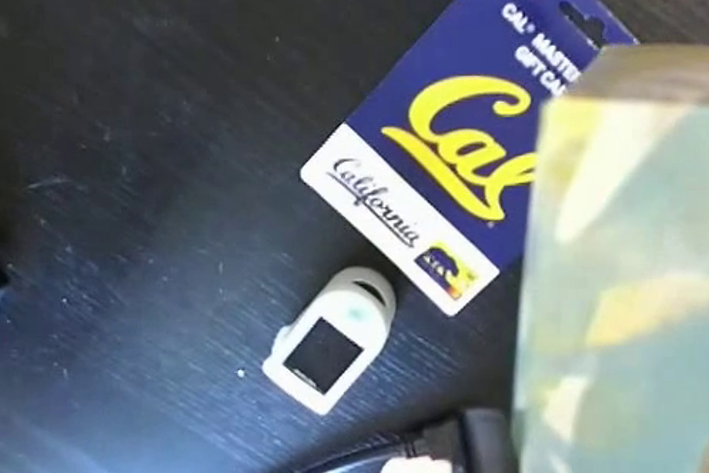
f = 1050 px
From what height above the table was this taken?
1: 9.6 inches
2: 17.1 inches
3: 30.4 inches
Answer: 2
